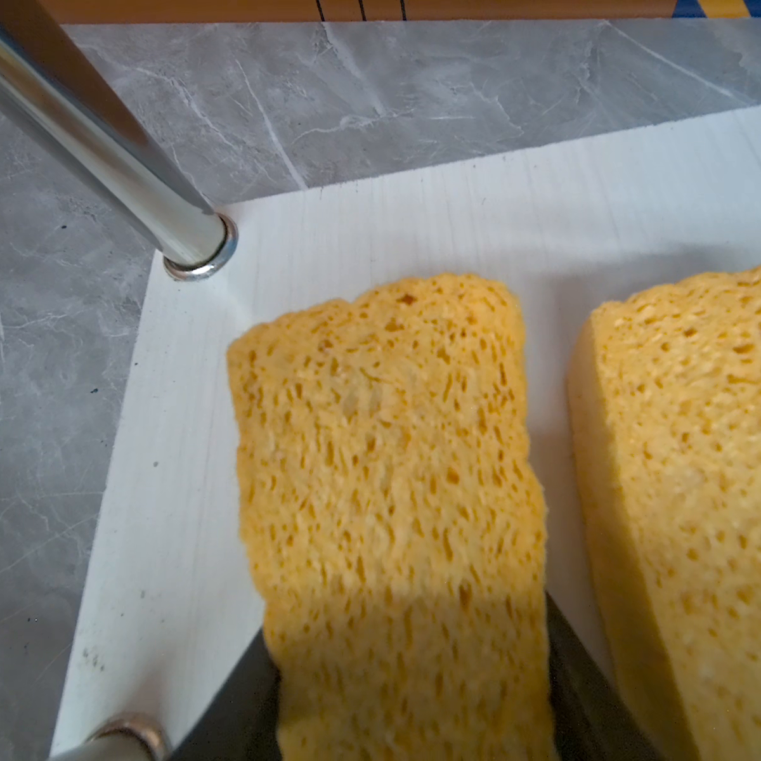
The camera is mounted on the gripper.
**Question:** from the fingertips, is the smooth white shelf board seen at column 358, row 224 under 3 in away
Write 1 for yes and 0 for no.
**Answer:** 0

